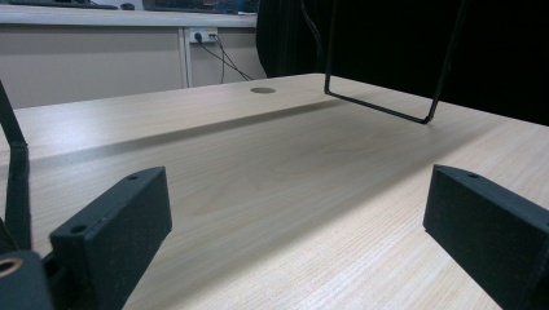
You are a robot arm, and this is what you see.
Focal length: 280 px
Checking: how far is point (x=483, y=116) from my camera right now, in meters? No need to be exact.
0.49 m
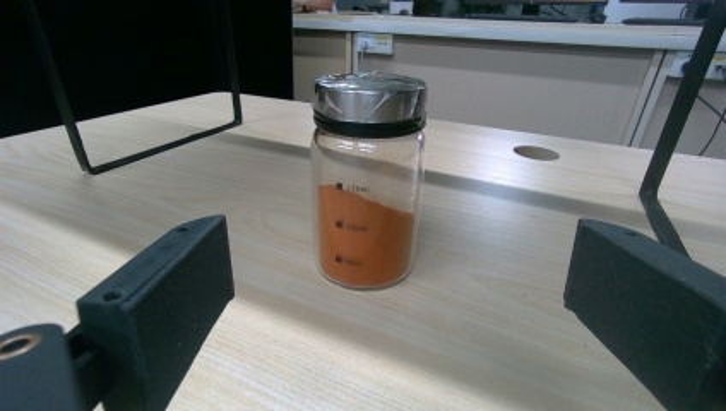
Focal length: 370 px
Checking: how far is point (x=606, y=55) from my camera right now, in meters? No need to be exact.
1.41 m
